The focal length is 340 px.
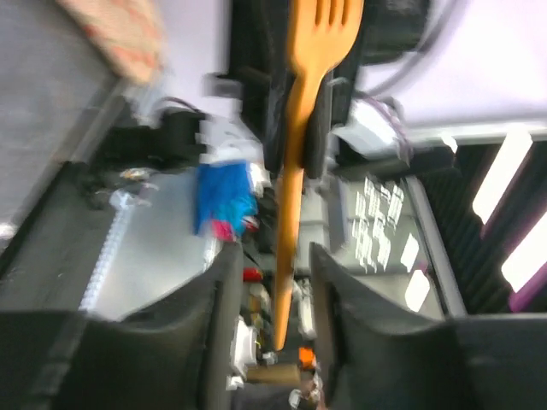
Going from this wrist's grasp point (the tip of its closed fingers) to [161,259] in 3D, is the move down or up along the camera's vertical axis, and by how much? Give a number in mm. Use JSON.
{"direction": "down", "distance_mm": 82}

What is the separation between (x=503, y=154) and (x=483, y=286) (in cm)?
129.0

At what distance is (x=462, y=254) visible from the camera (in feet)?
11.681

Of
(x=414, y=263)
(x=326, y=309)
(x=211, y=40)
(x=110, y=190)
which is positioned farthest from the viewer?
(x=414, y=263)

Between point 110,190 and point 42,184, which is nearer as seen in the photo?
point 42,184

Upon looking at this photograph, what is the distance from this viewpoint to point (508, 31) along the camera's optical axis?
532 mm

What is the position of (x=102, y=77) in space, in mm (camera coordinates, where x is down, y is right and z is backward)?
(-187, -255, -481)

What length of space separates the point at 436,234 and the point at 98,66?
4040 mm

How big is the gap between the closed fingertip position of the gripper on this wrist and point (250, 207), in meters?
0.844

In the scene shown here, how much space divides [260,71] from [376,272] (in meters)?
4.330

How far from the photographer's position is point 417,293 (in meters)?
4.032

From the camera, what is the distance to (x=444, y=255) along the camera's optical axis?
12.468ft

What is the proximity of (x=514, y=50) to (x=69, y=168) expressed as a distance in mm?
699

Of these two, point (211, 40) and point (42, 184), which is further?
point (211, 40)

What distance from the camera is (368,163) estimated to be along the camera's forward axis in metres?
0.497

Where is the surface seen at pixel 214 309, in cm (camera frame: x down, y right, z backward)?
(2.4, -1.5, -7.7)

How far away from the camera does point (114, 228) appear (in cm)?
49.0

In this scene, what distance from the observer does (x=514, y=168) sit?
297.1 centimetres

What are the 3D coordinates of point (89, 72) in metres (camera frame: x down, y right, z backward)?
(-0.183, -0.257, -0.451)

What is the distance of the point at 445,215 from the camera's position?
3836mm

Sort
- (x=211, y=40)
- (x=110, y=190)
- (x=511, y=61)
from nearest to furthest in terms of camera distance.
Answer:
(x=110, y=190), (x=511, y=61), (x=211, y=40)

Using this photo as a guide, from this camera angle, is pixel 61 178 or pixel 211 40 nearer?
pixel 61 178

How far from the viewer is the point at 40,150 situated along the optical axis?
36.3 cm

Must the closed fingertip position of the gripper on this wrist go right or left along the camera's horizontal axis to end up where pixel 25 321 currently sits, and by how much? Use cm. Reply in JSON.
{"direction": "left", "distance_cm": 2.3}

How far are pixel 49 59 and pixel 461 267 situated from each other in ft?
13.034

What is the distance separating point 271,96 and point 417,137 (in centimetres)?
61.6

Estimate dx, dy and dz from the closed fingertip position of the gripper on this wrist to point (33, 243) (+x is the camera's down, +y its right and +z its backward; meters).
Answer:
(0.021, -0.255, -0.198)
